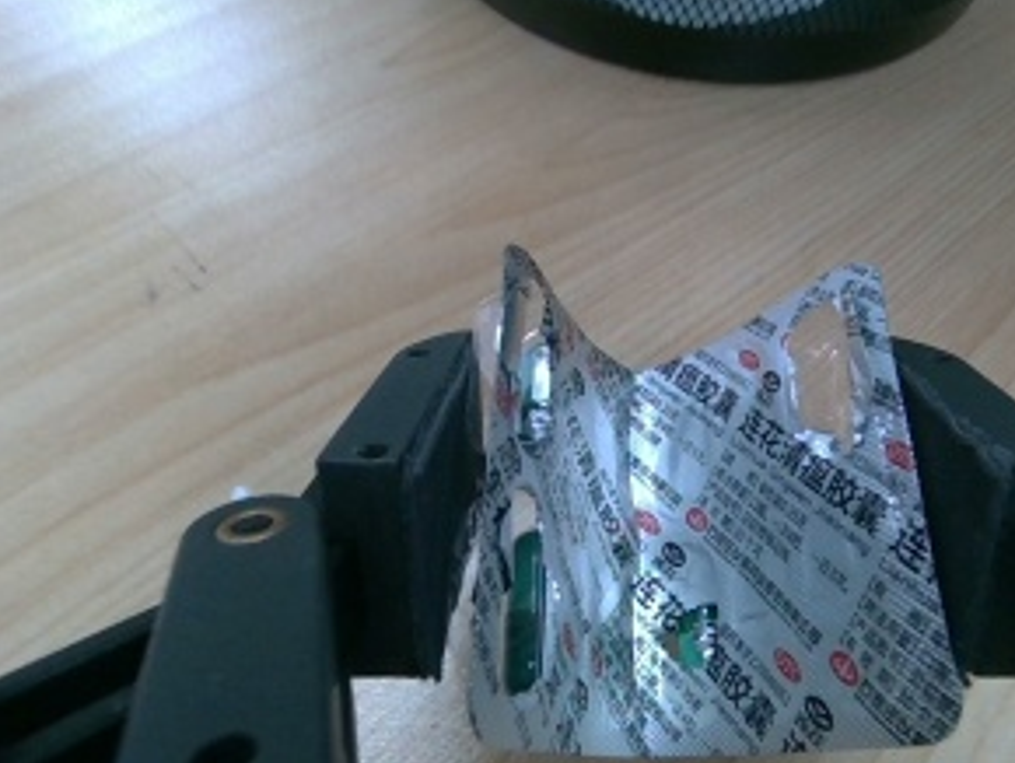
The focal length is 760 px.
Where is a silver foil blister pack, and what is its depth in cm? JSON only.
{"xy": [708, 603], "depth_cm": 9.1}
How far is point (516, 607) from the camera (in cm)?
8.7
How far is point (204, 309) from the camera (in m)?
0.160
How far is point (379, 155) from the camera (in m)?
0.185
